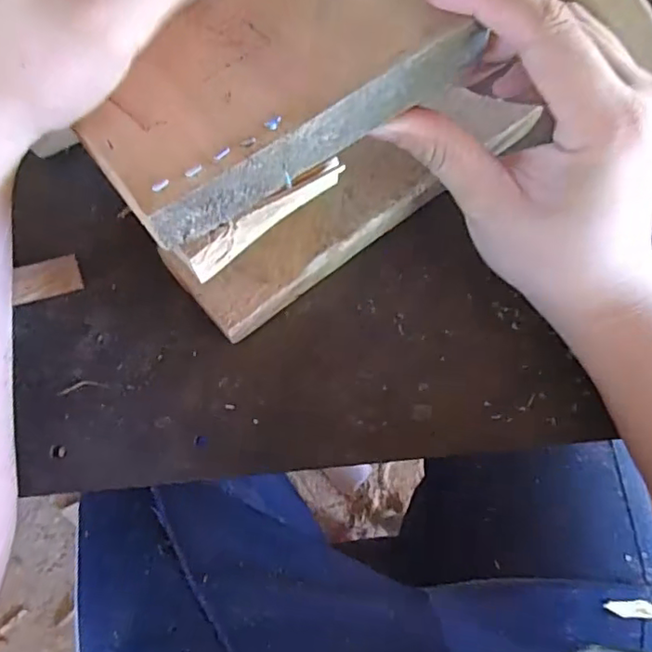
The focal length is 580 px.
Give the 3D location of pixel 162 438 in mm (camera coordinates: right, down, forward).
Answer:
(-82, 56, 286)

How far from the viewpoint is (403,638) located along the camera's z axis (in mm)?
419

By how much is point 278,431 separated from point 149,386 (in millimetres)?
70

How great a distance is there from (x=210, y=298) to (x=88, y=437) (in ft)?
0.310

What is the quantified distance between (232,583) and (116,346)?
23.0cm

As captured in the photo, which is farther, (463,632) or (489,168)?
(463,632)

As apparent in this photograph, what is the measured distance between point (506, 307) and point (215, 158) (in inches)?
7.01

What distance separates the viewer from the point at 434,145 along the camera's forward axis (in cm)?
22.9

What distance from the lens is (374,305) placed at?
0.303 metres

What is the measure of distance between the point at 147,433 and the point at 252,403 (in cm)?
5.4

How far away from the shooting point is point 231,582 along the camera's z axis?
43.3 cm

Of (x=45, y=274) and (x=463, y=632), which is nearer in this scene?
(x=45, y=274)

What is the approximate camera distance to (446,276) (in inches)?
12.07

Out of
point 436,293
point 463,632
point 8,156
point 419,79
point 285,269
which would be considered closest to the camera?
point 8,156

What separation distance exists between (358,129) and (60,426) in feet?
0.664

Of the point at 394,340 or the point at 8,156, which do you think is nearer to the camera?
the point at 8,156

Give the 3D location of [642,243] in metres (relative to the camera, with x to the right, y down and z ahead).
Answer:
(0.132, -0.035, 0.250)

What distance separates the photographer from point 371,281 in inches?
12.03

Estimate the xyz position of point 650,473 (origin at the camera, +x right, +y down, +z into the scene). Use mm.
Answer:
(144, 65, 271)

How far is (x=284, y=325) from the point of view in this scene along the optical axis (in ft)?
0.966

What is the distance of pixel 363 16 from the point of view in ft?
0.717

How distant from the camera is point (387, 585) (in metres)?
0.449

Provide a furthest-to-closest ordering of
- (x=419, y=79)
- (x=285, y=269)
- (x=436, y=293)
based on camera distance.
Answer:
(x=436, y=293), (x=285, y=269), (x=419, y=79)
